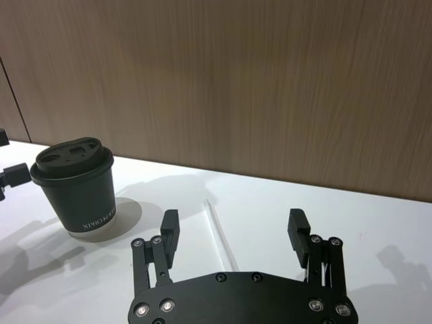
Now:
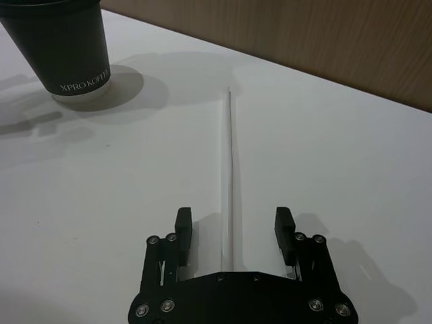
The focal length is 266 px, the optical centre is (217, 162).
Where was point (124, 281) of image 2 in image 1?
out of view
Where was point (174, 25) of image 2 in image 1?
[150, 157]
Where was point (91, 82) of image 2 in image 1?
[106, 217]
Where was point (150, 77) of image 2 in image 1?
[145, 203]
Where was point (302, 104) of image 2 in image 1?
[262, 202]
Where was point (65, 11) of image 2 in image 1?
[95, 175]
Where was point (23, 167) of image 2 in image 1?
[66, 300]
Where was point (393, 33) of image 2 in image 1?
[305, 147]
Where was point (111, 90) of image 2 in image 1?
[117, 219]
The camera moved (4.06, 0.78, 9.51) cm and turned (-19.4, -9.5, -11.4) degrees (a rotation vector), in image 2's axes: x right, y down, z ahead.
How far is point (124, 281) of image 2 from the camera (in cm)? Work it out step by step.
In image 1: out of view, so can't triangulate
Depth ≈ 15.8 cm
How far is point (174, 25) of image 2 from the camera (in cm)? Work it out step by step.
In image 1: (150, 157)
Lens distortion: small
Without the rotation = (150, 157) rotated by (19.4, 9.5, 11.4) degrees = (204, 55)
Disparity in x = 204 - 174 = 30 px
Pixels from centre = 204 - 217 = -13 px
Depth = (focal length · move right - pixels from centre · move ahead) / disparity = (266 · 4.06 - (-13) · 9.51) / 30 = (1079.96 - (-123.63)) / 30 = 1203.59 / 30 = 40.1 cm
